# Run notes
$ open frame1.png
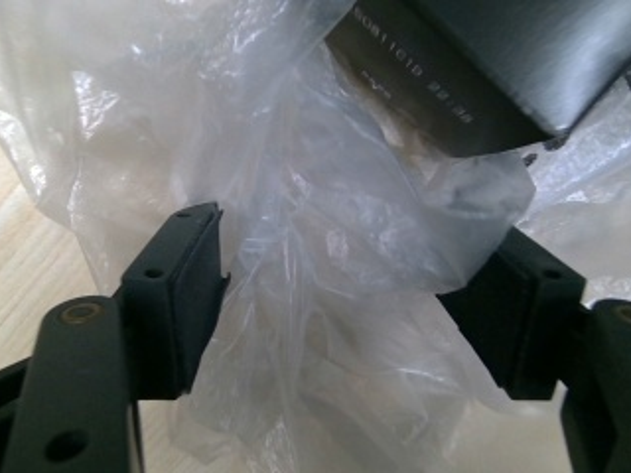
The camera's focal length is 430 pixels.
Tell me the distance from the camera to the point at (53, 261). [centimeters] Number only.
11.1
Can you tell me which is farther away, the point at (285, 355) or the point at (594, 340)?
point at (285, 355)
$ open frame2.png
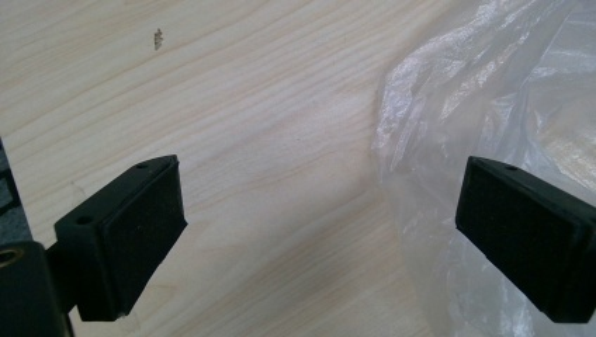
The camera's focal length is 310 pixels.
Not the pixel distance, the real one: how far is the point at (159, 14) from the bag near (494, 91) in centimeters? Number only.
21.5
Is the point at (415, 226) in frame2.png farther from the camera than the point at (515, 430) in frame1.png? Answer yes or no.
Yes
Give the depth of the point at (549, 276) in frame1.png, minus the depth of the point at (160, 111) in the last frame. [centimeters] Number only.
-10.8
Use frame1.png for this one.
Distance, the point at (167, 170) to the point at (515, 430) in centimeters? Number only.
11.7
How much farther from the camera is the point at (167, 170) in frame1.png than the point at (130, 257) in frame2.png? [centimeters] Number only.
3.1
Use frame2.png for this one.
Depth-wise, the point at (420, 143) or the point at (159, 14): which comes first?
point at (420, 143)
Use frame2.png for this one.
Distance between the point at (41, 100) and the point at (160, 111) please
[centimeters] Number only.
7.9
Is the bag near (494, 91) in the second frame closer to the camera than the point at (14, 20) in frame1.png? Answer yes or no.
No
